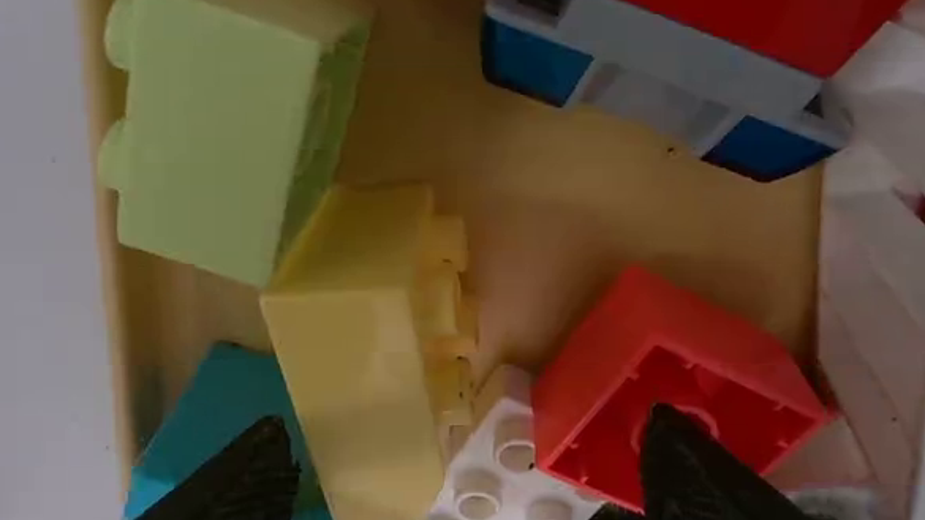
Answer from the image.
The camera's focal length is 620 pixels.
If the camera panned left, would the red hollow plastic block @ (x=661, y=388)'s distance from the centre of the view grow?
yes

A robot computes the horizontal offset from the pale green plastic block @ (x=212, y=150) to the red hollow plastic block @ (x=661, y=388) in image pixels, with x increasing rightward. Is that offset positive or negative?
positive

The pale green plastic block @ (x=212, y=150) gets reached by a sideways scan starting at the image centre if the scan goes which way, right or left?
left

